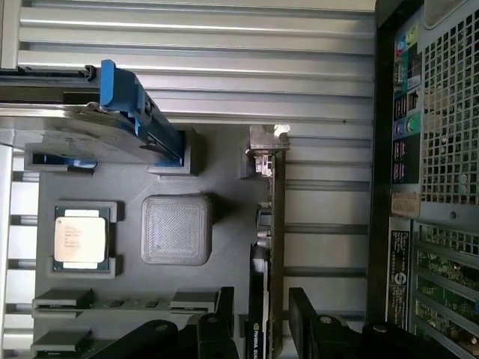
1. If someone who confuses left with right were asked to point at the object on the right here, which would they point at, the square grey block at x=177, y=229 or the silver hard drive?
The silver hard drive
2. Is the list [the square grey block at x=177, y=229, the silver hard drive] already sorted by image x from largest to smallest, with x growing rightward?
Yes
3. Which of the silver hard drive or the processor chip at x=80, y=240 could the wrist camera touch with a shorter straight move?
The silver hard drive
4. By the rule that equal-sized things look smaller with distance, which of two equal-sized objects at these positions would seem smallest, the silver hard drive or the processor chip at x=80, y=240?
The processor chip
